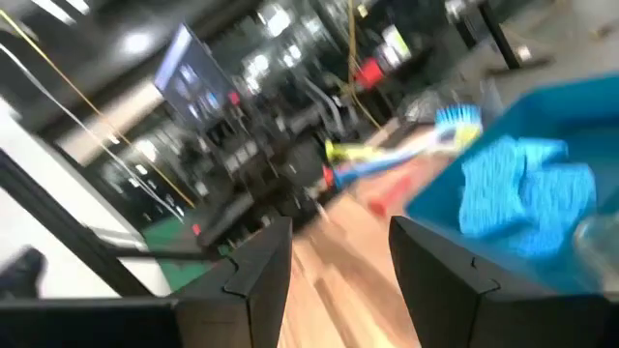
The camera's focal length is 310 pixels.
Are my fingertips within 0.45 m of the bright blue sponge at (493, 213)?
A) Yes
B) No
A
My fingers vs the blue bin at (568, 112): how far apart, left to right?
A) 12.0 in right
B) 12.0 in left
A
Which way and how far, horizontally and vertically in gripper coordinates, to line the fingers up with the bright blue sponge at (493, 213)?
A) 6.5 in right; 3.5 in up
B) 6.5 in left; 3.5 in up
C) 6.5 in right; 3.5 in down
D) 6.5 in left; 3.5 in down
C
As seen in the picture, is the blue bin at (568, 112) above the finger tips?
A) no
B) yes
B
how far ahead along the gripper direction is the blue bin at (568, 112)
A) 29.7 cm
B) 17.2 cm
A
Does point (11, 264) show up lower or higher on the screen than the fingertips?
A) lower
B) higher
A
